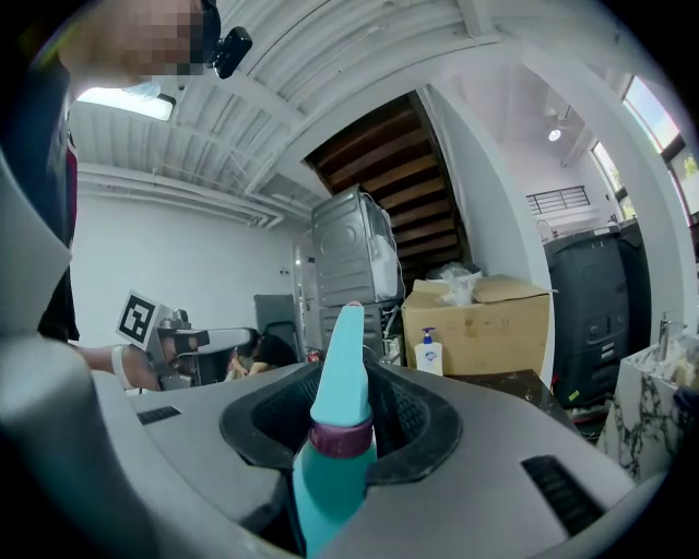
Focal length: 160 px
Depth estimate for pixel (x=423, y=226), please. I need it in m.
2.03 m or so.
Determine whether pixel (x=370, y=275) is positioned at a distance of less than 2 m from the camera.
Yes
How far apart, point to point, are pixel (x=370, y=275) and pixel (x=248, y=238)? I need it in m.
Roughly 2.04 m in a straight line.
